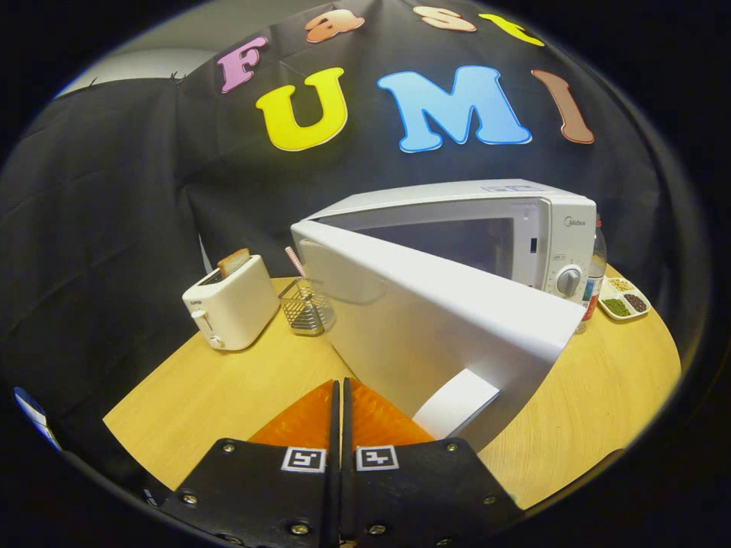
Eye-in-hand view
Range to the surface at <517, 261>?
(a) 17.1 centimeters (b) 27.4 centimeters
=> (b)
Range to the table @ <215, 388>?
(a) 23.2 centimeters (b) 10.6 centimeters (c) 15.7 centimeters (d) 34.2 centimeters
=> (d)
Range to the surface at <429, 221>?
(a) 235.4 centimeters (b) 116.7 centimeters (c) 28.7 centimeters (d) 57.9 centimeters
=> (c)
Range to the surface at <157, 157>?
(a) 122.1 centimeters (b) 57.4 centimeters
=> (b)
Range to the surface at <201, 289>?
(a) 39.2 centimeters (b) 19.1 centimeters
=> (a)
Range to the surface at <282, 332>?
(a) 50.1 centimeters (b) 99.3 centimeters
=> (a)
